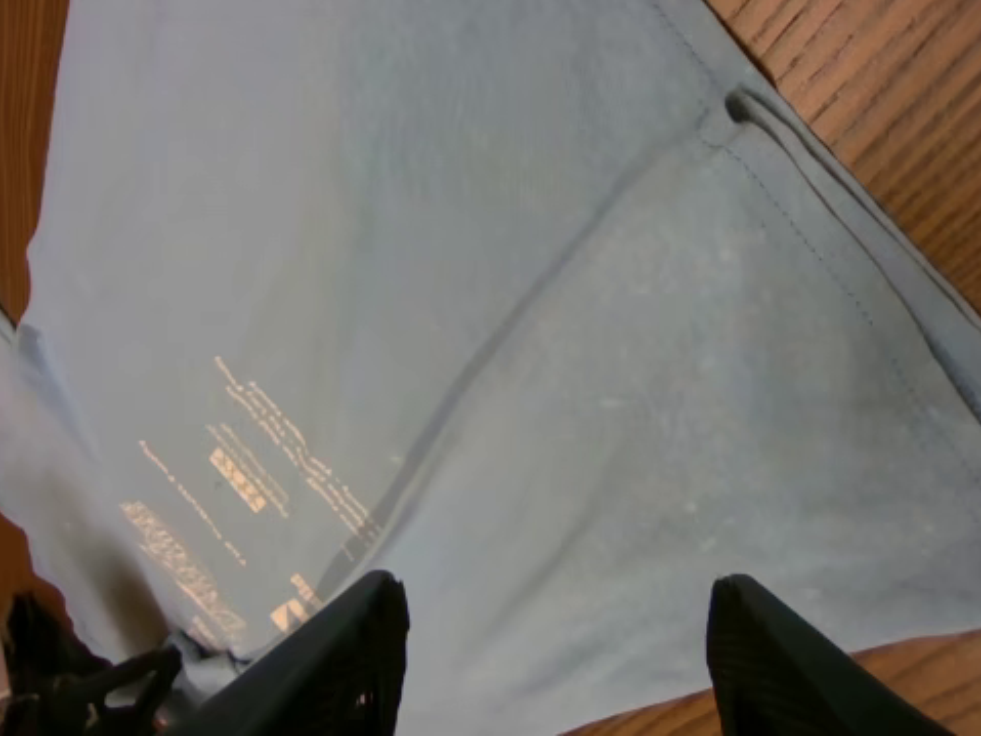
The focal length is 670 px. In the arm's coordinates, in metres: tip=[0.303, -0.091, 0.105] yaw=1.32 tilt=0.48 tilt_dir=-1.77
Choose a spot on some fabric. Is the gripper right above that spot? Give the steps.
Fabric: at (490, 329)
Where the gripper would land: (747, 332)
Error right in the picture ≈ -0.087 m
Error up in the picture ≈ -0.016 m
Picture right, in the arm's axes = (cos(yaw), sin(yaw)) = (cos(1.32), sin(1.32)) = (0.248, 0.969)
Picture up, in the arm's axes = (-sin(yaw), cos(yaw)) = (-0.969, 0.248)
Move = error right × picture right + error up × picture up = -0.087 × (0.248, 0.969) + (-0.016) × (-0.969, 0.248) = (-0.006, -0.088) m
Goal = tip + move = (0.303, -0.091) + (-0.006, -0.088) = (0.297, -0.179) m
Distance to move = √((-0.006)² + (-0.088)²) = 0.088 m
Lined up (within 0.02 m)? 0.088 ≥ 0.02, so no
